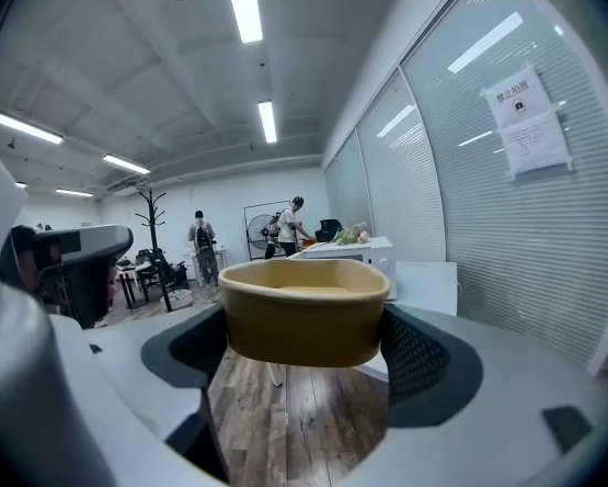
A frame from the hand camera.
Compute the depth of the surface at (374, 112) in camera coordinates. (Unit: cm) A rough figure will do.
150 cm.
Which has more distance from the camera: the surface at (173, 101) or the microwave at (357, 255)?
The surface at (173, 101).
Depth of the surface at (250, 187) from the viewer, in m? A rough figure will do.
4.47 m.
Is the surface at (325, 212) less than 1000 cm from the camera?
Yes.
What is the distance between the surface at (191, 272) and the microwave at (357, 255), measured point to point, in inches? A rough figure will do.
212 in.
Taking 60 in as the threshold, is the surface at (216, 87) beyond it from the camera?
Yes.
